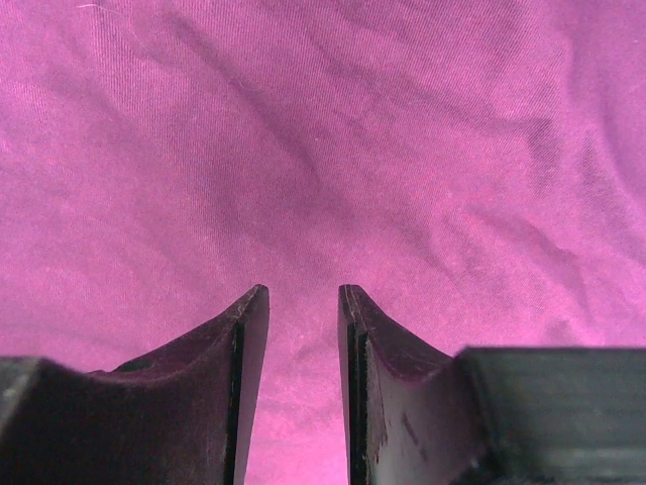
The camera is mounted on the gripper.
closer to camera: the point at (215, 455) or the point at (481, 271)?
The point at (215, 455).
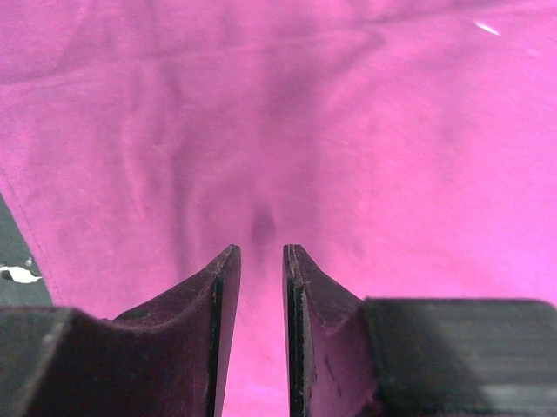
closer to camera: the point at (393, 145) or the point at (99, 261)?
The point at (393, 145).
